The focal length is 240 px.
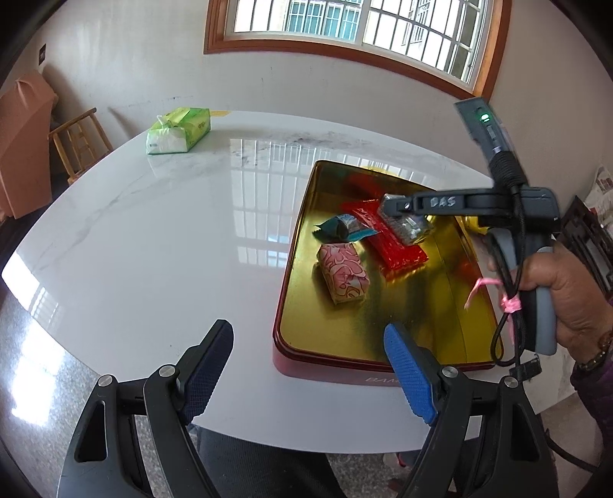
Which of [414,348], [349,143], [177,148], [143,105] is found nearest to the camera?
[414,348]

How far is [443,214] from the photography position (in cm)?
15.1

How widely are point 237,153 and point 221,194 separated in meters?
0.134

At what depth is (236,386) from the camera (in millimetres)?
144

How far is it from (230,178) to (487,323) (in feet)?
1.167

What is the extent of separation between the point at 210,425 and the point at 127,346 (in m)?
0.093

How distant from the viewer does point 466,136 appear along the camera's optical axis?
988 mm

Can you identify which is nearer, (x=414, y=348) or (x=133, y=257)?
(x=414, y=348)

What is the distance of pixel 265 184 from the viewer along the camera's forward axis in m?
0.314

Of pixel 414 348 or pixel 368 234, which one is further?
pixel 368 234

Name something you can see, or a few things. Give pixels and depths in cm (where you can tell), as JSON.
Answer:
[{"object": "clear silvery packet", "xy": [412, 230]}, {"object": "pink patterned packet", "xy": [342, 275], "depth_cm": 18.9}, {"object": "long red packet", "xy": [398, 248], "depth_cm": 24.0}, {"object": "teal packet", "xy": [341, 227], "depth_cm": 23.5}, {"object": "gold-lined tin", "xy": [413, 314], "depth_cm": 20.3}, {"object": "green tissue pack", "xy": [178, 130], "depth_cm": 33.1}]

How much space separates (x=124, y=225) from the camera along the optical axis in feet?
0.743

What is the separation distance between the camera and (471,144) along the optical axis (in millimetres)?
1013

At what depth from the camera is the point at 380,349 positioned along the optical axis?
0.176m

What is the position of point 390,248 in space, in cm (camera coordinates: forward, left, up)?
(23.7, -8.8, 1.1)

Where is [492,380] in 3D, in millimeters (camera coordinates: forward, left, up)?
(158, -186, -122)

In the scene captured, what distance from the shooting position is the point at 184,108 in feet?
1.174

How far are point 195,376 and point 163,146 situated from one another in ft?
1.432
